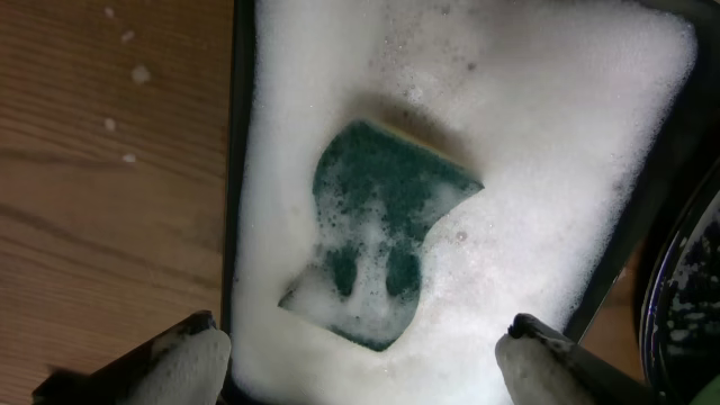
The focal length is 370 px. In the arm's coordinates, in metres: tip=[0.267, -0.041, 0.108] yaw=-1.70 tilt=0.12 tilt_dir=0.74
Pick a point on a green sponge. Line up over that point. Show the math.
Green sponge: pixel (383, 230)
Spot straight below the gripper: (379, 196)
Offset right in the picture ~ 0.002 m
Offset up in the picture ~ -0.019 m
Picture right, in the arm's axes = (cos(yaw), sin(yaw)) = (cos(-1.70), sin(-1.70)) = (-0.129, -0.992)
Picture up, in the arm's axes = (-sin(yaw), cos(yaw)) = (0.992, -0.129)
Move = offset right * picture right + offset up * picture up = 0.002 * (-0.129, -0.992) + (-0.019) * (0.992, -0.129) = (-0.019, 0.000) m
Goal = tip + move = (0.267, -0.041) + (-0.019, 0.000) = (0.248, -0.041) m
Length of the move = sqrt((-0.019)**2 + 0.000**2) = 0.019 m
Already lined up (within 0.02 m)? 0.019 < 0.02, so yes
